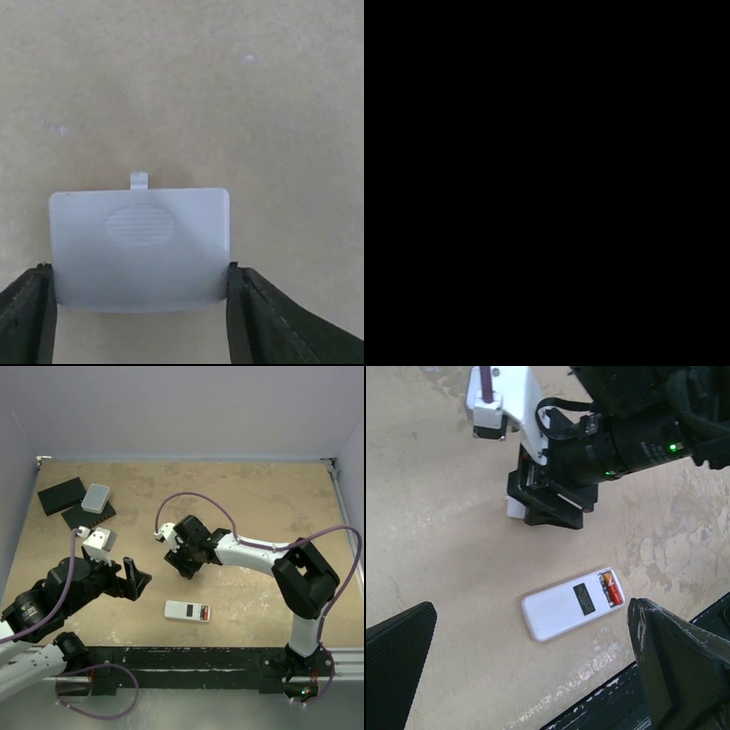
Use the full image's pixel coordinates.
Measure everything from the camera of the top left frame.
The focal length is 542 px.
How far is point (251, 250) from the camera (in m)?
0.171
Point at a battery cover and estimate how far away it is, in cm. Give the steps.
Pixel: (141, 250)
Edges: (51, 242), (230, 242)
Size in the image = 230 - 51 = 179 px
True size ≈ 4.8 cm
Depth = focal length * true size / size in the image = 542 * 4.8 / 179 = 14.5 cm
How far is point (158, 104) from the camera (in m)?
0.157
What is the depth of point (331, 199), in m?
0.167
